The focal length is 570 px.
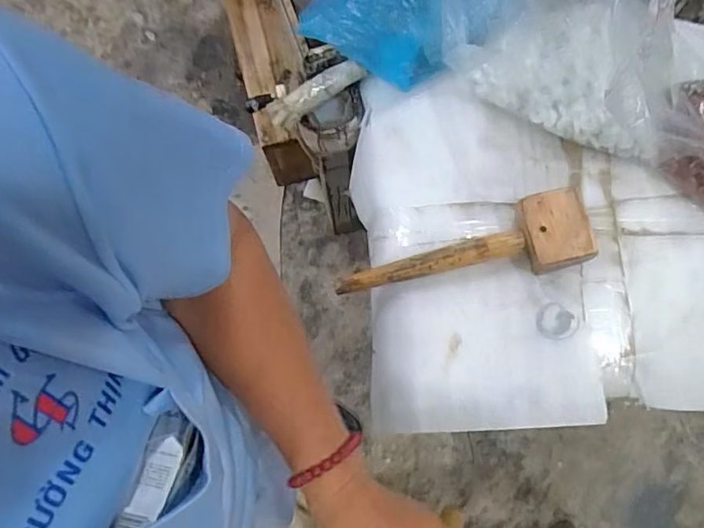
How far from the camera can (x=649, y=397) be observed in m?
0.62

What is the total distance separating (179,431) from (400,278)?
1.205ft

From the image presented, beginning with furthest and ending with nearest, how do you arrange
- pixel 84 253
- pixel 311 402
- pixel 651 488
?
pixel 651 488 → pixel 311 402 → pixel 84 253

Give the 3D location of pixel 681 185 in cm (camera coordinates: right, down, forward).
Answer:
(37.6, -9.0, 63.2)

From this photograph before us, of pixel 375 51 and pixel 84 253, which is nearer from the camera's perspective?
pixel 84 253

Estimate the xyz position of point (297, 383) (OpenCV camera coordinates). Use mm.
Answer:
(-38, 85, 404)

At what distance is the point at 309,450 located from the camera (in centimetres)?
40.6

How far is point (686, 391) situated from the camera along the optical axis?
0.61 m

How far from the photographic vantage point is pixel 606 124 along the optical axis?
616 millimetres

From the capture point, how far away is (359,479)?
0.41 metres

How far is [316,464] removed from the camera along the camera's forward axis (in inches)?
15.56

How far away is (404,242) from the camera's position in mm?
655

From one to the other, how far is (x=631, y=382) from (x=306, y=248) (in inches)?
34.97

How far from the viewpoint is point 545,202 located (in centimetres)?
58.9

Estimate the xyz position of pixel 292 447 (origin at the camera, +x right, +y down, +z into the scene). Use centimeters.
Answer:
(-4.2, 13.1, 40.6)

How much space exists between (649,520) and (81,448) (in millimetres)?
1299

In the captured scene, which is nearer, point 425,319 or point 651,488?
point 425,319

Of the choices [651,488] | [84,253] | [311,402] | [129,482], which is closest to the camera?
[84,253]

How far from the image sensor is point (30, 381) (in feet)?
0.67

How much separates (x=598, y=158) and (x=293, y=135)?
0.55 m

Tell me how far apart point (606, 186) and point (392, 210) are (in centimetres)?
25.3

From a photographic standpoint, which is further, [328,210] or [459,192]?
[328,210]

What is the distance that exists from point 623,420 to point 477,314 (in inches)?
33.49
